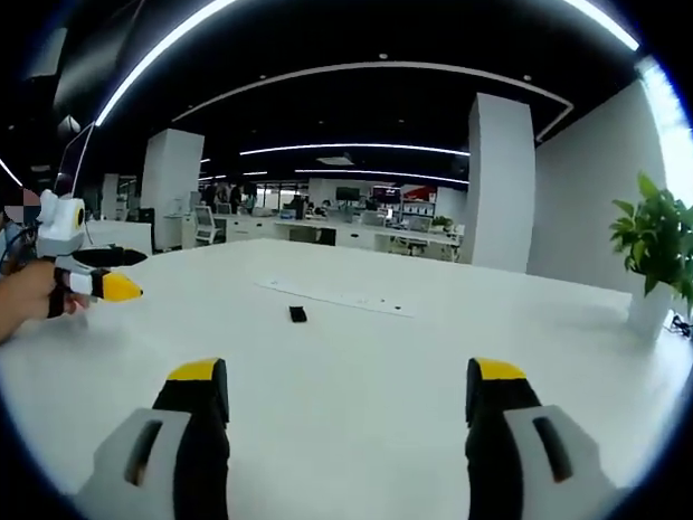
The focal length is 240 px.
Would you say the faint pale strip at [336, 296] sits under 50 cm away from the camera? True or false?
true

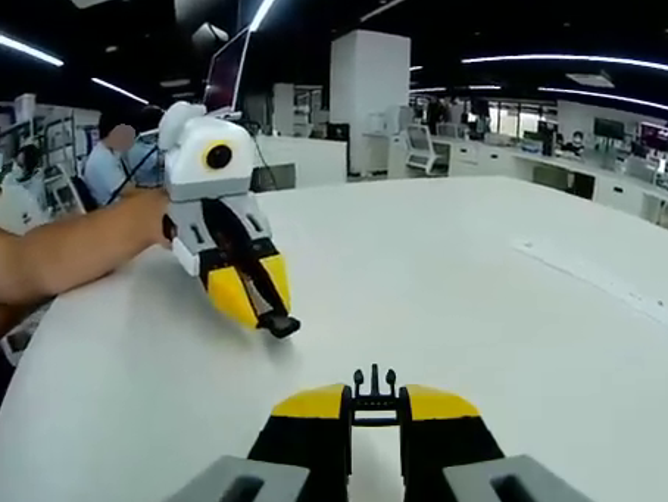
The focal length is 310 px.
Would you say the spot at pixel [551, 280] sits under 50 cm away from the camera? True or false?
true

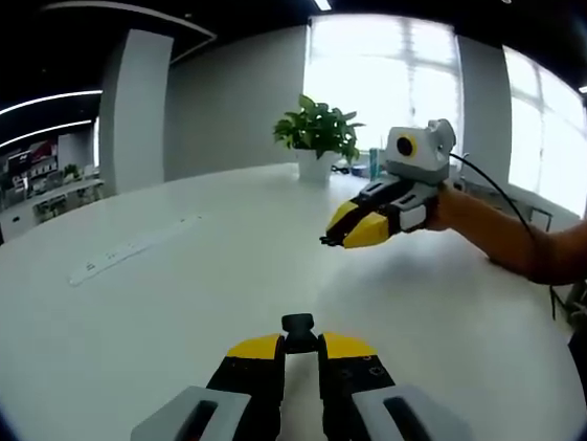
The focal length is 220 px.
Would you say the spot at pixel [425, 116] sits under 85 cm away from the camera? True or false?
false

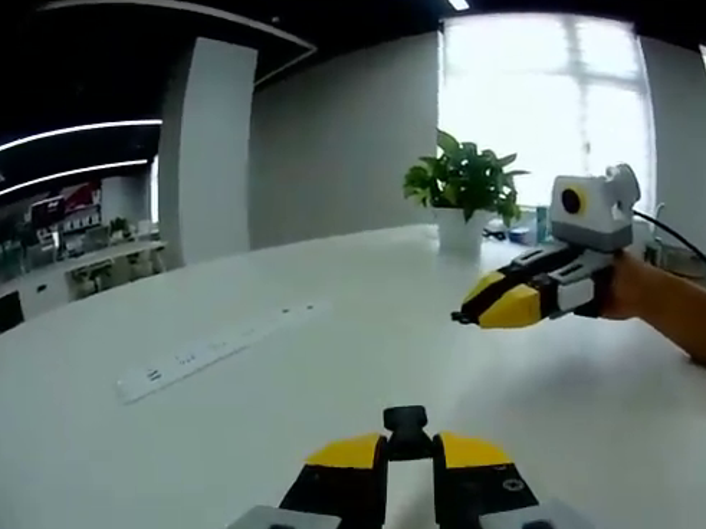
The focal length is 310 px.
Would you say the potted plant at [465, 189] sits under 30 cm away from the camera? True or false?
false

